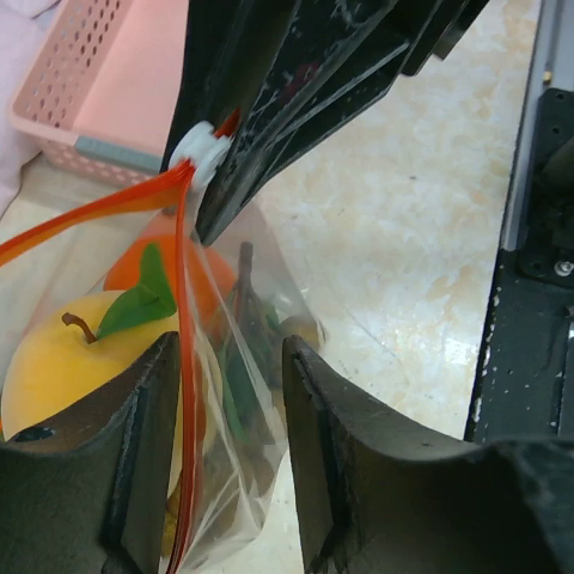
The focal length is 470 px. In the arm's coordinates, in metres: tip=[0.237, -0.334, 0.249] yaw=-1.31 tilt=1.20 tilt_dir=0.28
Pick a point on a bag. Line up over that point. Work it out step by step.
Bag: pixel (16, 289)
Going straight down, the gripper lands at: (252, 406)
Offset right in the picture: about -0.202 m
Offset up in the picture: about 0.097 m
Picture right, in the arm's axes = (cos(yaw), sin(yaw)) = (cos(-1.31), sin(-1.31)) = (0.258, -0.966)
Picture up, in the arm's axes = (-sin(yaw), cos(yaw)) = (0.966, 0.258)
Move = offset right * picture right + offset up * picture up = -0.202 * (0.258, -0.966) + 0.097 * (0.966, 0.258) = (0.042, 0.220) m
New position = tip + move = (0.237, -0.334) + (0.042, 0.220) = (0.279, -0.114) m
Length of the move = sqrt(0.042^2 + 0.220^2) = 0.224 m
Lined up already (within 0.02 m)? 0.224 >= 0.02, so no
